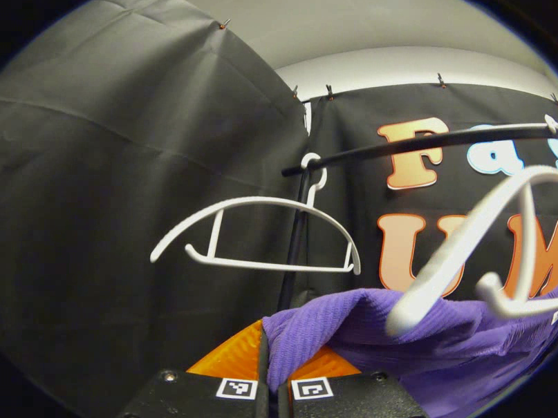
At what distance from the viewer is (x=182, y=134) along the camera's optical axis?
16.11 inches

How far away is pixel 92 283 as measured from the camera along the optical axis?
23.5 cm

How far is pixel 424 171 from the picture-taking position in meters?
0.60

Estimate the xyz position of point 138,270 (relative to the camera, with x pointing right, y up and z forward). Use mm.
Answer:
(-243, -119, 314)

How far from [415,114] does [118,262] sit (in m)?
1.00

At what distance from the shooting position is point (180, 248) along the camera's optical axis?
1.292 feet

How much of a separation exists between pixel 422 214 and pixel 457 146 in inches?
11.93

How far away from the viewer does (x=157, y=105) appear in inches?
13.82

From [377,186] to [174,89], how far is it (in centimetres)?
69.8

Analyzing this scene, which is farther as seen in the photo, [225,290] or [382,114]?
[382,114]

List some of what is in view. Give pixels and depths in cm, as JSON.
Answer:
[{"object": "dark rail", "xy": [435, 141], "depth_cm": 17.6}]

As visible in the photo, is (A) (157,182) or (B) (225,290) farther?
(B) (225,290)

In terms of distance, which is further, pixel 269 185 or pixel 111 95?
pixel 269 185

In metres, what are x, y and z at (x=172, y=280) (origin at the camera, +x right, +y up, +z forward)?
(-0.204, -0.154, 0.368)

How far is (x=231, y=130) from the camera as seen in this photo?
536mm

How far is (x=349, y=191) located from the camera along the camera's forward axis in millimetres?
788

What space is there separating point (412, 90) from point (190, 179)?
914 mm

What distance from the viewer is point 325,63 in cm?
159.4
